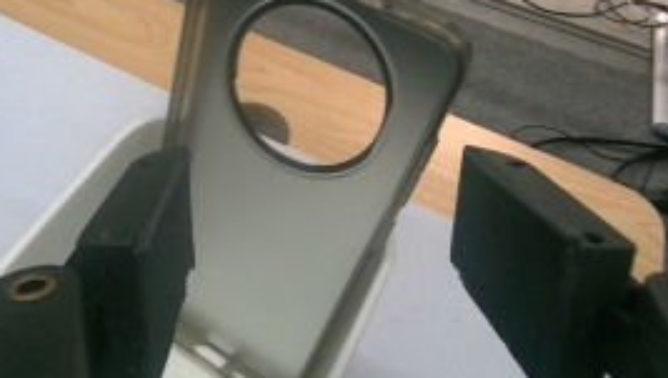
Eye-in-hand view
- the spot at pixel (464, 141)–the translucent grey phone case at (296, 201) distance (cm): 21.5
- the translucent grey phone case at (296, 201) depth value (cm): 17.6
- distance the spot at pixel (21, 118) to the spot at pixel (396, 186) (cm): 23.8
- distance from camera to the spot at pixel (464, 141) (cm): 36.4
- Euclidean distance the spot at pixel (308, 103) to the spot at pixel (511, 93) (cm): 115.6
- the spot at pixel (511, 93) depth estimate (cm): 141.0
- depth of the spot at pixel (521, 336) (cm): 8.6
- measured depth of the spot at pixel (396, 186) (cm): 15.8
